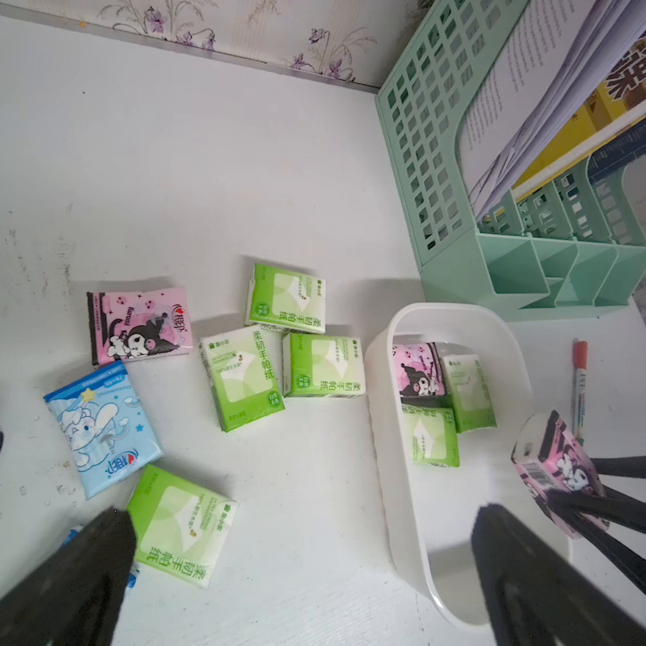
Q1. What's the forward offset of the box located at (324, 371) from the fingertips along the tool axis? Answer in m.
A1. 0.210 metres ahead.

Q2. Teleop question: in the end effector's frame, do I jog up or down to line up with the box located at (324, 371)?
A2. You'd move down.

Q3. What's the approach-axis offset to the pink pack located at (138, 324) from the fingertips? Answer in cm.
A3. About 18.9 centimetres along the axis.

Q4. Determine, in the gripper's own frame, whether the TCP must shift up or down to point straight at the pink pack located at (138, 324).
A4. Shift down.

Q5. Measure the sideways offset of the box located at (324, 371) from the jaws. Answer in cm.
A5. 1.7 centimetres right, approximately.

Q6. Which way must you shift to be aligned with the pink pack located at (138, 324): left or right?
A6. My answer: left.

